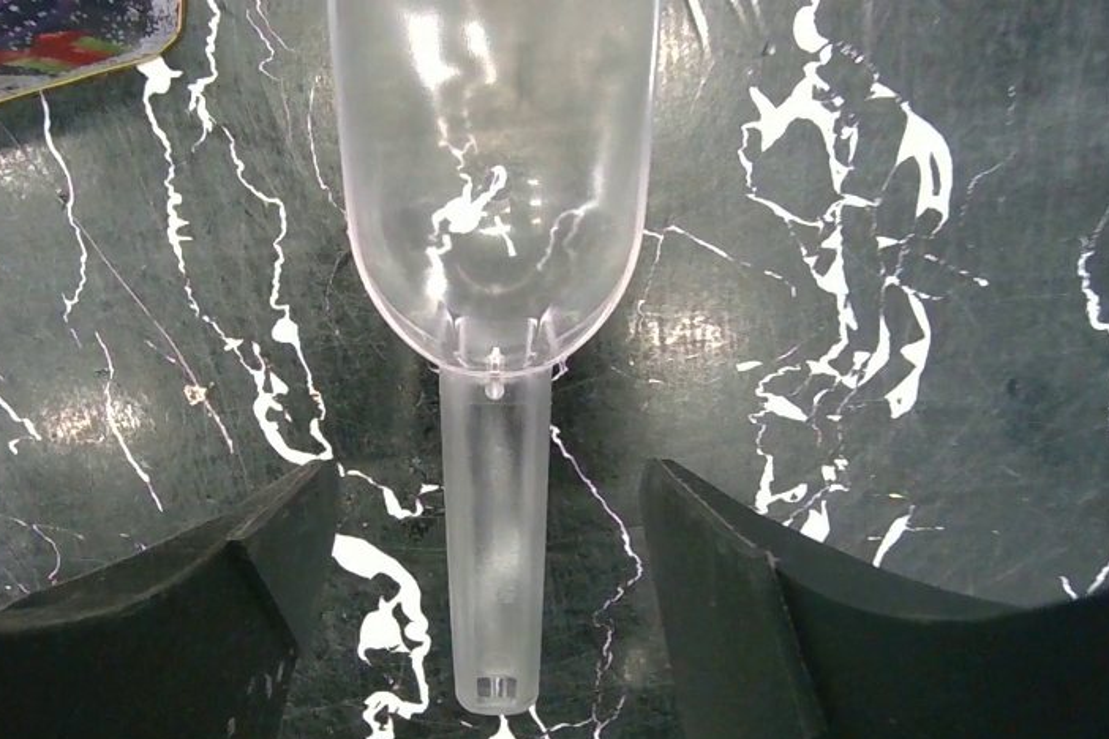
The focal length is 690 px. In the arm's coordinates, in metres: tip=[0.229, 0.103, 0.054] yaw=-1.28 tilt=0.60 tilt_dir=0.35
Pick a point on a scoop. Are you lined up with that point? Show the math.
Scoop: pixel (490, 87)
Where the gripper would land if it went straight down: (496, 413)
Offset right in the image ≈ 0.000 m
Offset up in the image ≈ 0.081 m
Image right, in the arm's axes = (cos(yaw), sin(yaw)) = (cos(-1.28), sin(-1.28)) = (0.287, -0.958)
Image up, in the arm's axes = (-sin(yaw), cos(yaw)) = (0.958, 0.287)
Move = offset right × image right + offset up × image up = 0.000 × (0.287, -0.958) + 0.081 × (0.958, 0.287) = (0.078, 0.023) m
New position = tip + move = (0.229, 0.103) + (0.078, 0.023) = (0.307, 0.126) m
Length of the move = √(0.078² + 0.023²) = 0.081 m
Lined up (within 0.02 m)? 0.081 ≥ 0.02, so no
